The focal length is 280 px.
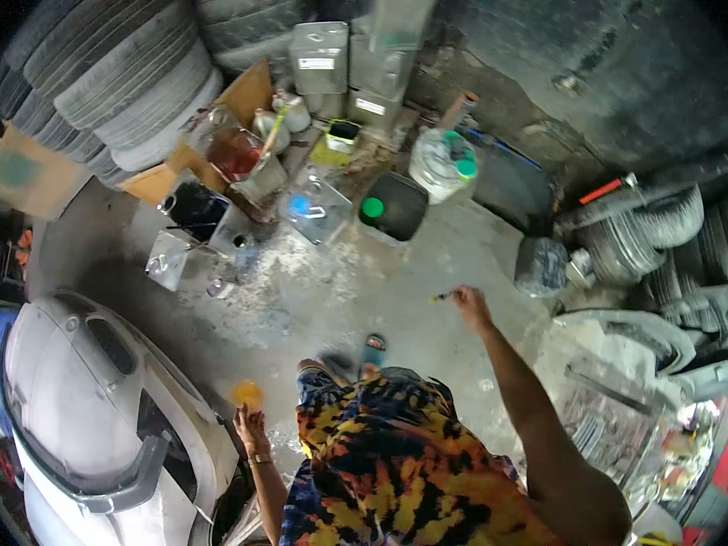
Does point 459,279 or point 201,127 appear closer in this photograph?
point 201,127

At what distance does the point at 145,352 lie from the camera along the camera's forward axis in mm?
954

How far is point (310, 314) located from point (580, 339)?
1.680 meters

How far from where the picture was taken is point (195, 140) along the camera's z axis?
3.081 feet

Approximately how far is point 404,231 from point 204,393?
4.858 ft

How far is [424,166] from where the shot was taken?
3.757 ft

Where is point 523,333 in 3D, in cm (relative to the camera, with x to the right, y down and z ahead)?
(94.6, 35.3, 143.3)

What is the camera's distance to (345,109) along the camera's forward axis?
52.03 inches

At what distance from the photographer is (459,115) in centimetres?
127.4

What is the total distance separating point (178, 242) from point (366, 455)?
1.246 metres

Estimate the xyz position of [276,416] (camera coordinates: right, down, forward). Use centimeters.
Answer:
(-48.4, 77.9, 132.6)

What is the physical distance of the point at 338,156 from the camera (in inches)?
56.41

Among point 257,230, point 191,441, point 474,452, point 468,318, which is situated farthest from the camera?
point 257,230

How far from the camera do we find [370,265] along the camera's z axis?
1439 mm

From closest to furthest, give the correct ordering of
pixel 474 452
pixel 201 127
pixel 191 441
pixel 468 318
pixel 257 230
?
1. pixel 474 452
2. pixel 468 318
3. pixel 191 441
4. pixel 201 127
5. pixel 257 230

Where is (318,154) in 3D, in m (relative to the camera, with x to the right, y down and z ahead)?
(-0.255, -0.656, 1.431)

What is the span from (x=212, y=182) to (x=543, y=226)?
192.6 centimetres

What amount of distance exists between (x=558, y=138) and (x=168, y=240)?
2.333m

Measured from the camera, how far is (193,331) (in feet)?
4.538

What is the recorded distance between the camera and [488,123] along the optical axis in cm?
158.0

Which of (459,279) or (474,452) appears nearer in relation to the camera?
(474,452)

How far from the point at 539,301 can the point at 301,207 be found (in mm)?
1411

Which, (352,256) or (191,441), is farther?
(352,256)
